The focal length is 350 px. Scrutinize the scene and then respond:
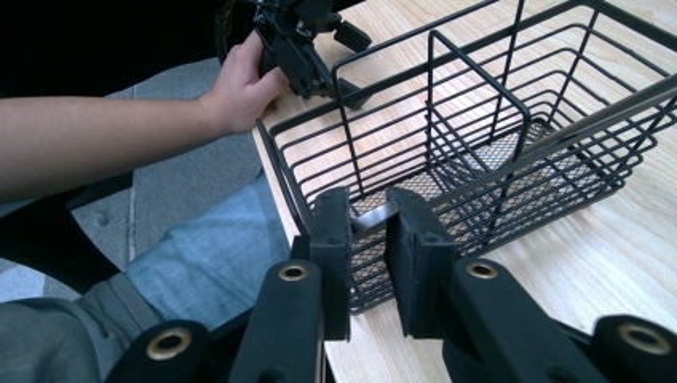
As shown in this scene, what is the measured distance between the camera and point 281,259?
0.35m

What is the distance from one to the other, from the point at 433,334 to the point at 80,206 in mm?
1553

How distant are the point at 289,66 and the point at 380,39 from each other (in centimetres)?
15.4

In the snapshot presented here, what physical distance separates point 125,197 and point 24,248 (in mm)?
990

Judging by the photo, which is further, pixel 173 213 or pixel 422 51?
pixel 173 213

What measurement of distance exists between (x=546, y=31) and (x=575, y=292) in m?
0.29

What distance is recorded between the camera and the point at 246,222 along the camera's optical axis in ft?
1.20

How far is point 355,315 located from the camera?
0.25 metres

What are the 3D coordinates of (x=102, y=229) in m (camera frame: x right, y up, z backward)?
(-0.832, -0.134, -1.220)

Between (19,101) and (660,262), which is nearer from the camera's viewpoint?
(660,262)

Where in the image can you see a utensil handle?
[376,217]

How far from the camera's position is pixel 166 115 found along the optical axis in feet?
1.16

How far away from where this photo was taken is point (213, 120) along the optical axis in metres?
0.38

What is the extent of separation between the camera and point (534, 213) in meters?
0.23

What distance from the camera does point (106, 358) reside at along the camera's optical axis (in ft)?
0.96

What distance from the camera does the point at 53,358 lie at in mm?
277

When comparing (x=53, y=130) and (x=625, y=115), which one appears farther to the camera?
(x=53, y=130)

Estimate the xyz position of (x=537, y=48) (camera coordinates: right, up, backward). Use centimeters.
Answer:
(20.7, 14.8, -35.8)
